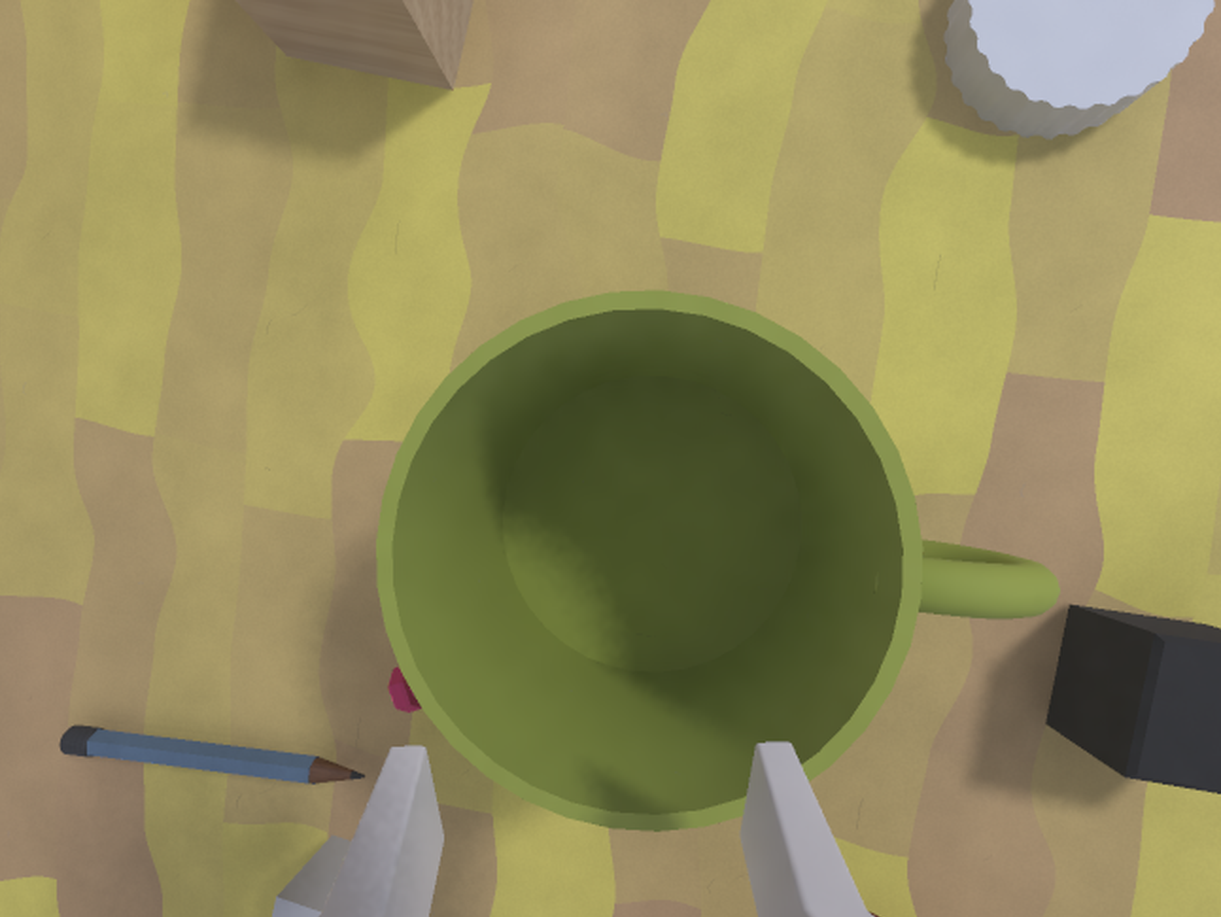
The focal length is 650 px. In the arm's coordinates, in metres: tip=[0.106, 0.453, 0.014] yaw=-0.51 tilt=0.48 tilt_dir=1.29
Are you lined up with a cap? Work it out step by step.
Cap: at (1065, 57)
Where the gripper would land: (631, 620)
Error right in the picture ≈ 0.107 m
Error up in the picture ≈ 0.141 m
Picture right, in the arm's axes = (cos(yaw), sin(yaw)) = (cos(-0.51), sin(-0.51)) = (0.873, -0.488)
Picture up, in the arm's axes = (-sin(yaw), cos(yaw)) = (0.488, 0.873)
Move = error right × picture right + error up × picture up = 0.107 × (0.873, -0.488) + 0.141 × (0.488, 0.873) = (0.162, 0.071) m
Goal = tip + move = (0.106, 0.453) + (0.162, 0.071) = (0.268, 0.524) m
Distance to move = √(0.162² + 0.071²) = 0.177 m
Lined up (within 0.02 m)? 0.177 ≥ 0.02, so no
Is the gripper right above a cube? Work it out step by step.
Cube: at (1163, 700)
Where the gripper would land: (631, 620)
Error right in the picture ≈ 0.121 m
Error up in the picture ≈ -0.009 m
Picture right, in the arm's axes = (cos(yaw), sin(yaw)) = (cos(-0.51), sin(-0.51)) = (0.873, -0.488)
Picture up, in the arm's axes = (-sin(yaw), cos(yaw)) = (0.488, 0.873)
Move = error right × picture right + error up × picture up = 0.121 × (0.873, -0.488) + (-0.009) × (0.488, 0.873) = (0.101, -0.067) m
Goal = tip + move = (0.106, 0.453) + (0.101, -0.067) = (0.207, 0.386) m
Distance to move = √(0.101² + (-0.067)²) = 0.121 m
Lined up (within 0.02 m)? 0.121 ≥ 0.02, so no
